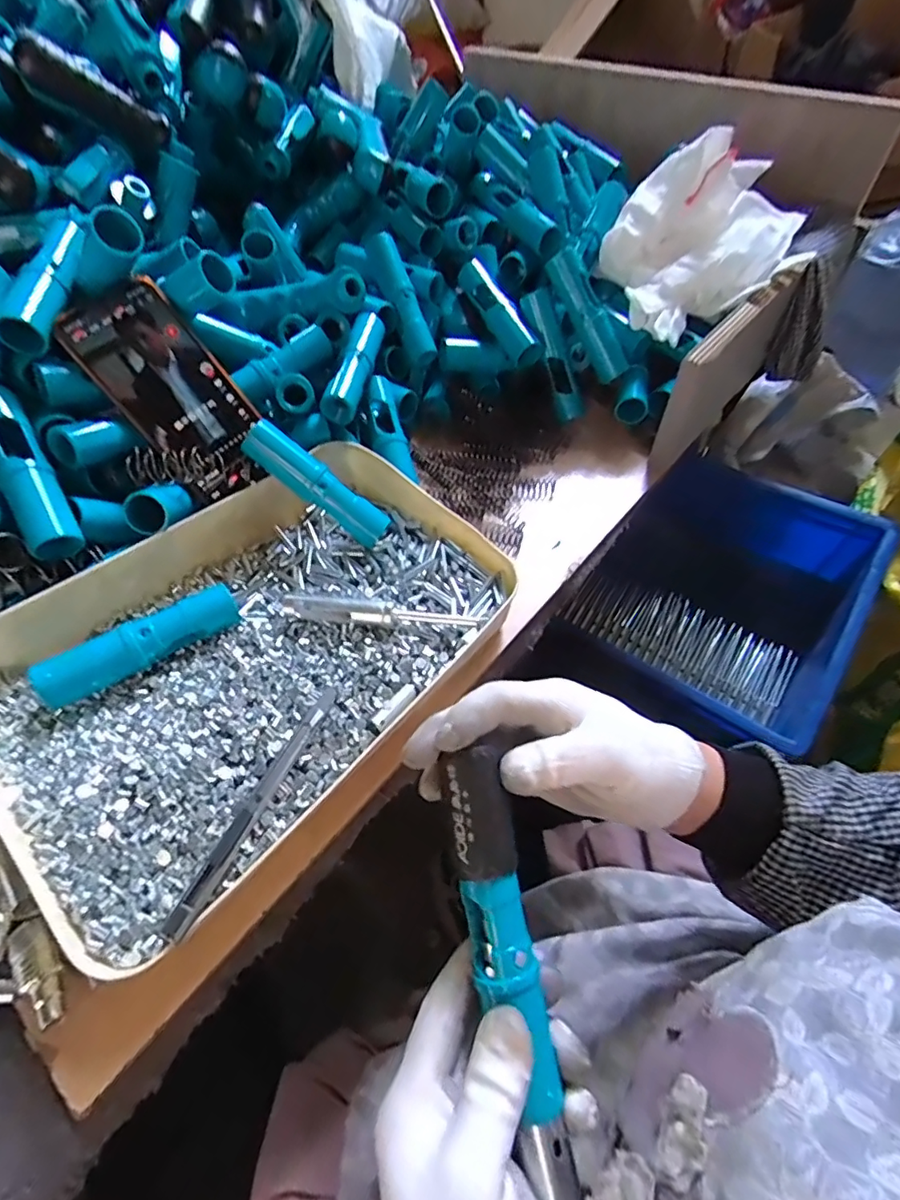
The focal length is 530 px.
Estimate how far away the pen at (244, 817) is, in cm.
28.7
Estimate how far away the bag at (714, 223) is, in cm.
50.1
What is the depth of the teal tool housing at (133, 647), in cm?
33.9
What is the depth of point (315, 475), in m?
0.40
